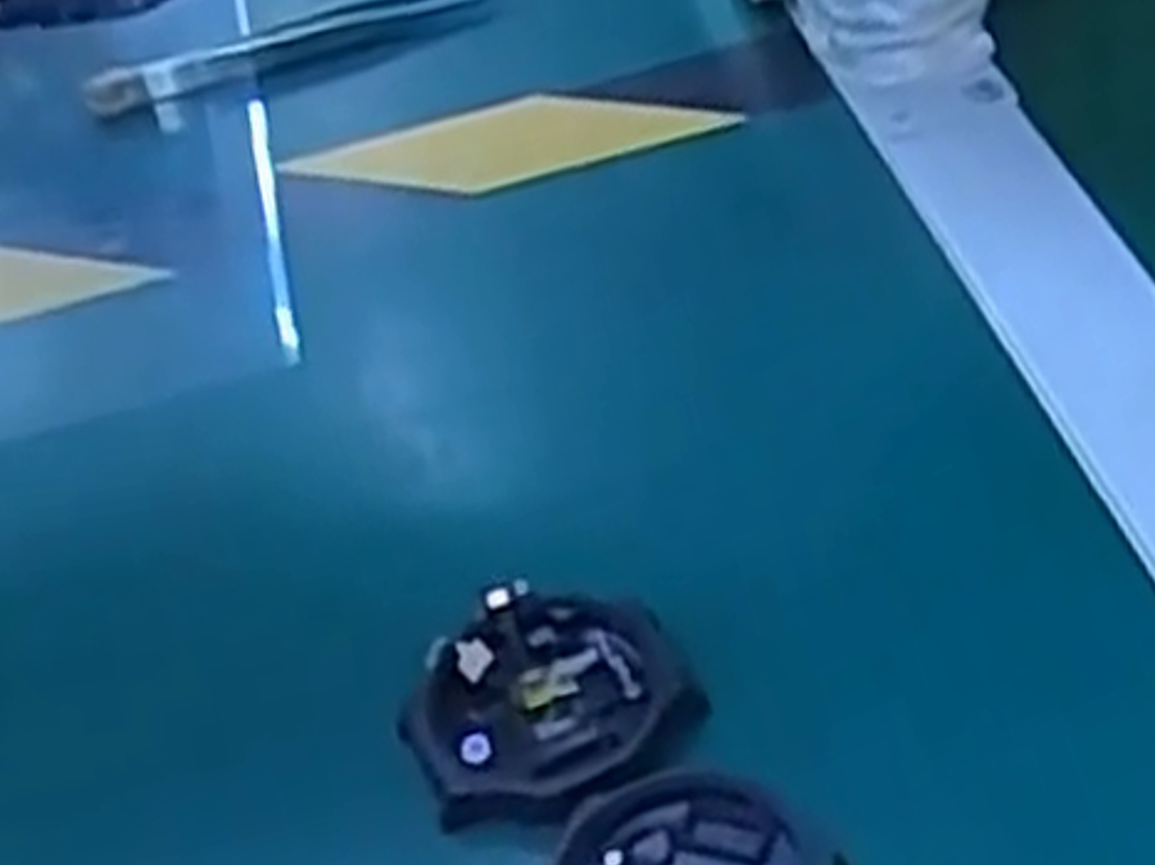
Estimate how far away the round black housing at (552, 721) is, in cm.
37.6
